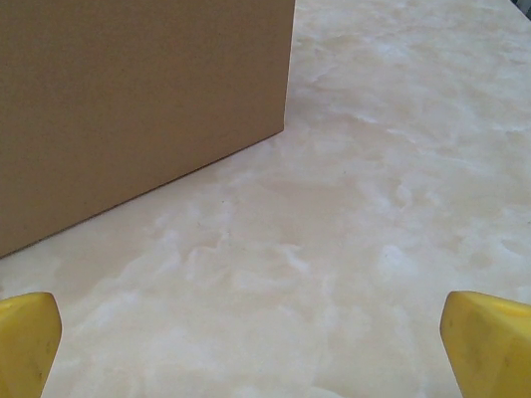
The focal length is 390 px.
(1) The box @ (111, 56) - right of the hand or not?
Solution: No.
(2) In the wrist cam view, is the box @ (111, 56) up or down from where the gripper points, and by how much? Round it. Use a full sentence.
Solution: For the arm to point straight at the box @ (111, 56), its up/down shift in the gripper's own frame is 4 centimeters up.
(3) the depth at the box @ (111, 56)? Round it. Use a full sentence.
Solution: The range from the camera to the box @ (111, 56) is 16 centimeters.
